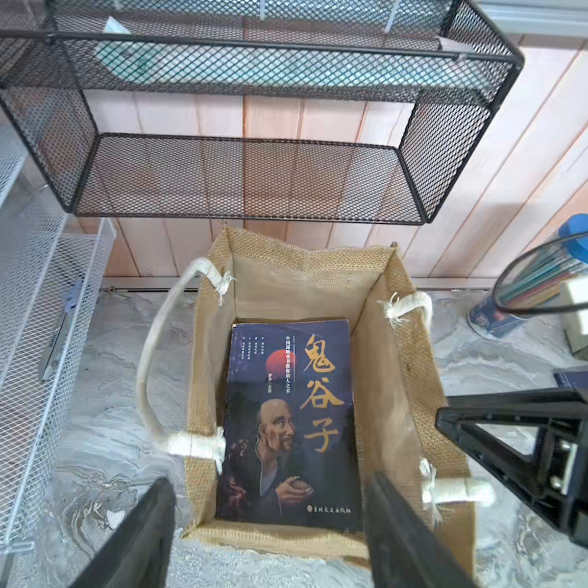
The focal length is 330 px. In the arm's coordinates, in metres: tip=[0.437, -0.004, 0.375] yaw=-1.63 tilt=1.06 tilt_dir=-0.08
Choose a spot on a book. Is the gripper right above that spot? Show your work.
Book: pixel (289, 480)
Spot straight below the gripper: (256, 521)
Error right in the picture ≈ 0.031 m
Error up in the picture ≈ 0.032 m
Picture right, in the arm's axes = (cos(yaw), sin(yaw)) = (cos(-1.63), sin(-1.63)) = (-0.059, -0.998)
Picture up, in the arm's axes = (-sin(yaw), cos(yaw)) = (0.998, -0.059)
Move = error right · picture right + error up · picture up = 0.031 · (-0.059, -0.998) + 0.032 · (0.998, -0.059) = (0.030, -0.033) m
Goal = tip + move = (0.437, -0.004) + (0.030, -0.033) = (0.467, -0.037) m
Distance to move = √(0.030² + (-0.033)²) = 0.045 m
Lined up (within 0.02 m)? 0.045 ≥ 0.02, so no
